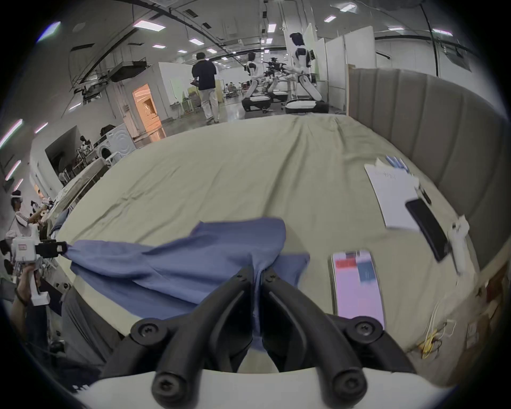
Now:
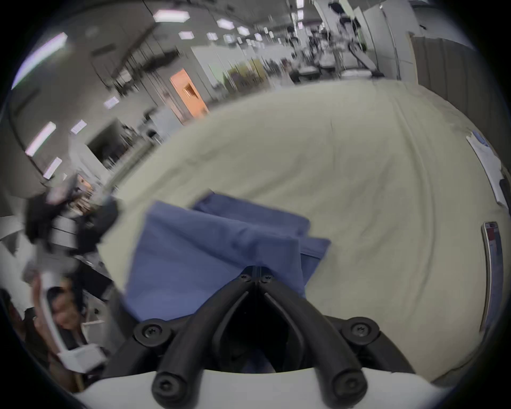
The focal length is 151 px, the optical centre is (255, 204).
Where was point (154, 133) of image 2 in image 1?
[107, 152]
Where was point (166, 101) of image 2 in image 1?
[125, 116]
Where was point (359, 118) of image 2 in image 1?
[242, 165]
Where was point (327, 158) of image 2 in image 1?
[196, 204]
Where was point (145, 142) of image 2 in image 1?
[98, 161]
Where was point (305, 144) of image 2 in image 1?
[190, 192]
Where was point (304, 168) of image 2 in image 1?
[179, 212]
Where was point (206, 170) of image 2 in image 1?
[132, 207]
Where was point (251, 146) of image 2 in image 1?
[161, 190]
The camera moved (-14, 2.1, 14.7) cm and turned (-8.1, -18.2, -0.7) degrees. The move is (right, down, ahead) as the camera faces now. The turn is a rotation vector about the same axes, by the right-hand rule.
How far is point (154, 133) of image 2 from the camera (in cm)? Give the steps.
Same point in image 1: (107, 152)
Lens distortion: too large to triangulate
Depth by eye ≈ 223.3 cm
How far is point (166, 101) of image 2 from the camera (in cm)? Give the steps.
Same point in image 1: (125, 116)
Lens distortion: too large to triangulate
Depth by eye ≈ 552.4 cm
